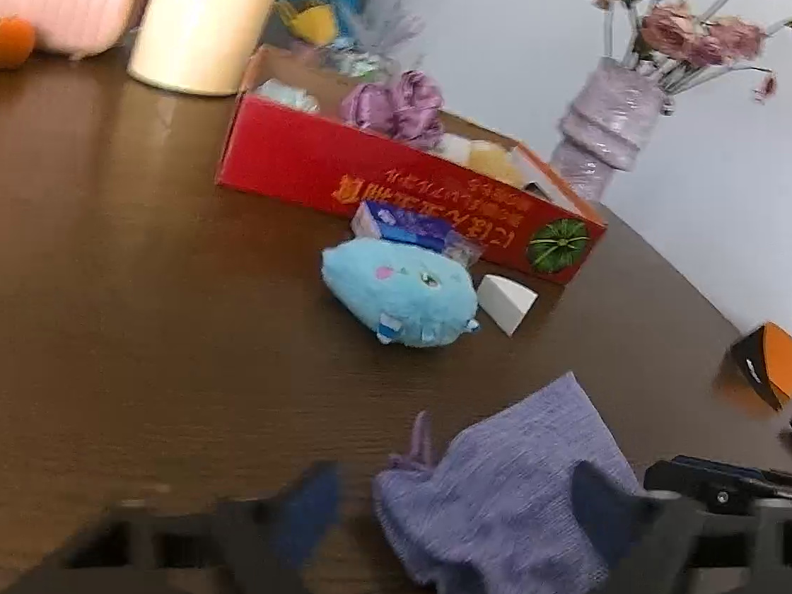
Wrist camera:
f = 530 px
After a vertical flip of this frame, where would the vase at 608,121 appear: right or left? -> right
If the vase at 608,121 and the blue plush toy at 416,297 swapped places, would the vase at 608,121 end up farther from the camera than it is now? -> no
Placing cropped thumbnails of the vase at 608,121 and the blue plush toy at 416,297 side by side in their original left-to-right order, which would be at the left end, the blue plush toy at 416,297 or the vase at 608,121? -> the blue plush toy
